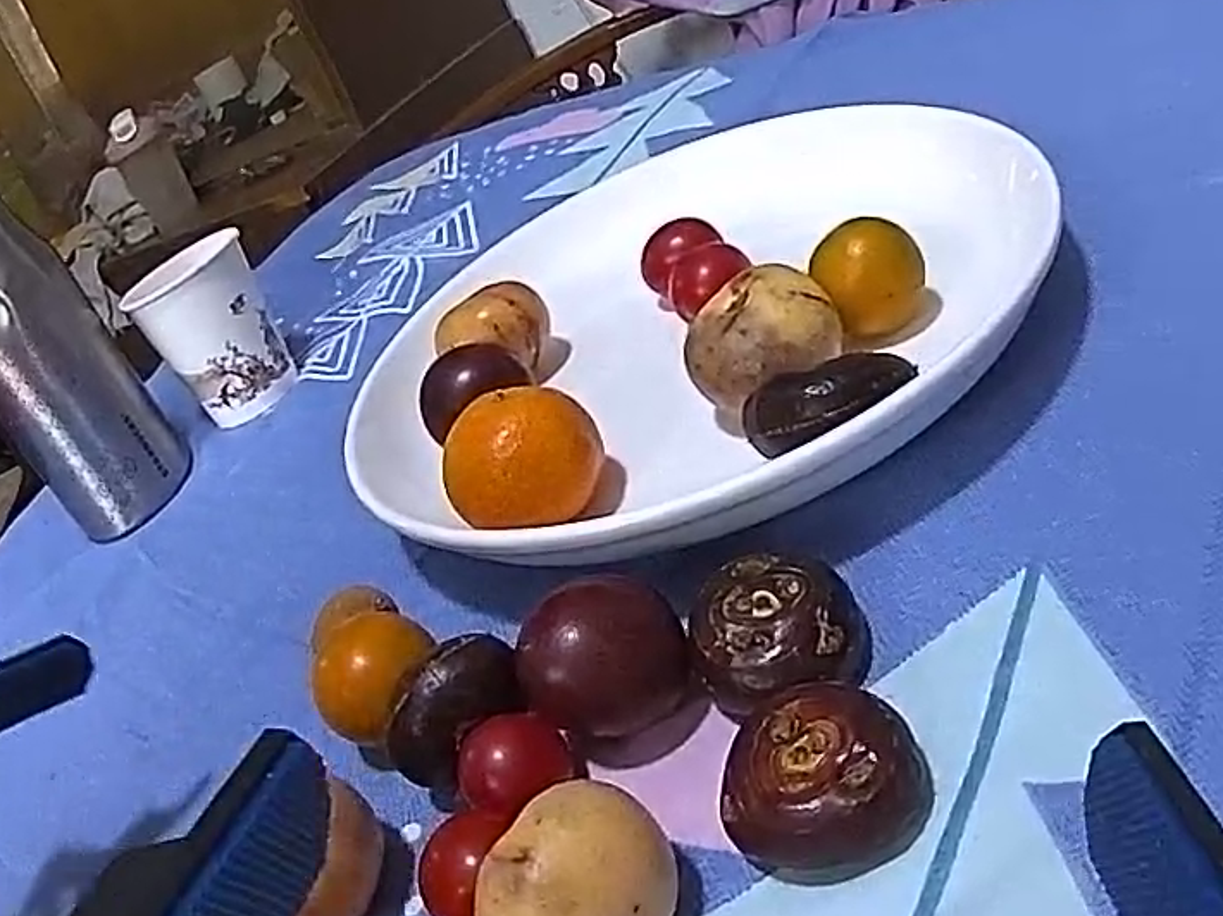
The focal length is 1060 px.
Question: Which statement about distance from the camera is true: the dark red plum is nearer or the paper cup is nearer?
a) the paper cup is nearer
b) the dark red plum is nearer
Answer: b

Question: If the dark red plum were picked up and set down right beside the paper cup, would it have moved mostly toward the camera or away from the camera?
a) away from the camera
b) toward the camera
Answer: a

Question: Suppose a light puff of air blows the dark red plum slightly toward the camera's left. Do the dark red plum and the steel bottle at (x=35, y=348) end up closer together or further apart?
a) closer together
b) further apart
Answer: a

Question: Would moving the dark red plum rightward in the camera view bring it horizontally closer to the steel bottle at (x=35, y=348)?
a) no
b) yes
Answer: a

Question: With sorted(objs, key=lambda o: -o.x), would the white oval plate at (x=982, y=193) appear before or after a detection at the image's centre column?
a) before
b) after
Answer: a

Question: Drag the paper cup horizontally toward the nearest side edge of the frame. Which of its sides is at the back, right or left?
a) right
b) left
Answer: a

